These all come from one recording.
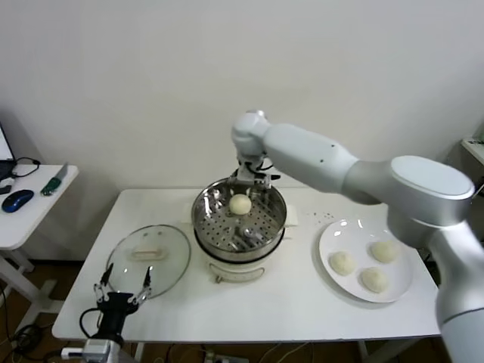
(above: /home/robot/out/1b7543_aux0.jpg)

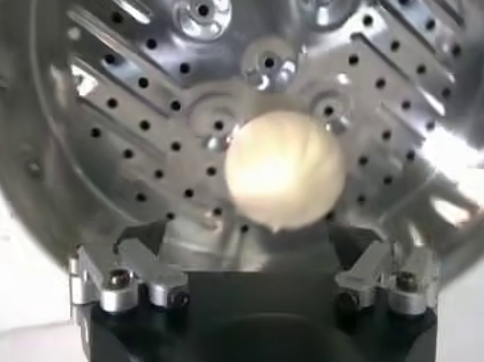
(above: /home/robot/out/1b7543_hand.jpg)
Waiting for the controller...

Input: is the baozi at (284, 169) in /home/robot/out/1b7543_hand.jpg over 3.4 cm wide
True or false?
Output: True
